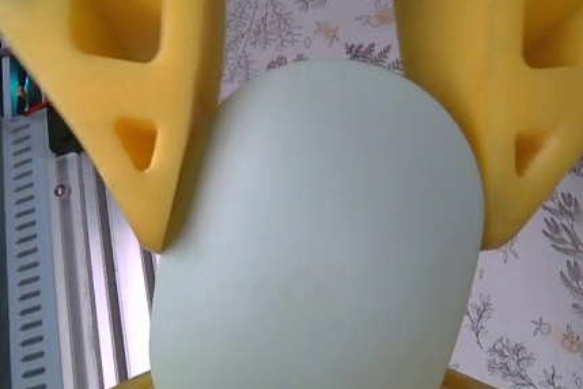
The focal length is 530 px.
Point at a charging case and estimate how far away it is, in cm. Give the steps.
Position in the image: (315, 272)
Edge pixels: (184, 228), (460, 327)
Size in pixels = √((460 − 184)² + (327 − 228)²) = 293 px
True size ≈ 3.8 cm
Depth = focal length × true size / size in pixels = 530 × 3.8 / 293 = 6.9 cm
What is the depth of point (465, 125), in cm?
6.8
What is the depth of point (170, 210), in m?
0.063
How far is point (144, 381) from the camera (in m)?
0.081
